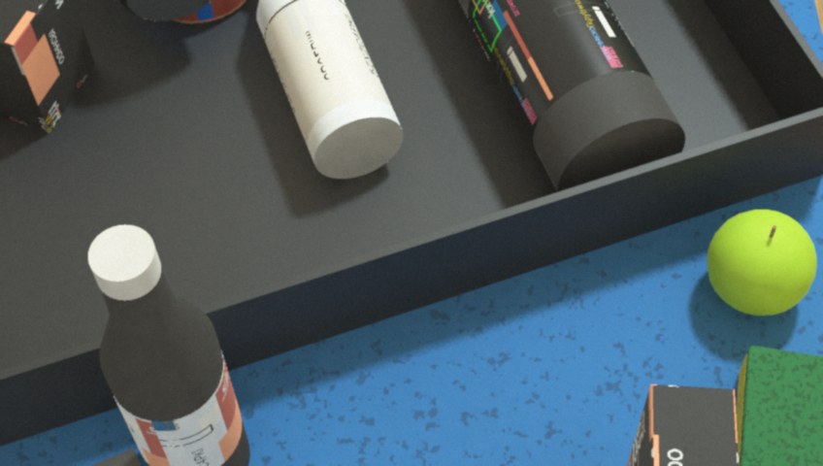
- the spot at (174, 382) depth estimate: 667 mm
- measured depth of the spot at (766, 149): 847 mm
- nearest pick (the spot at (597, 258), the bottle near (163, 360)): the bottle near (163, 360)
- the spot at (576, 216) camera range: 832 mm
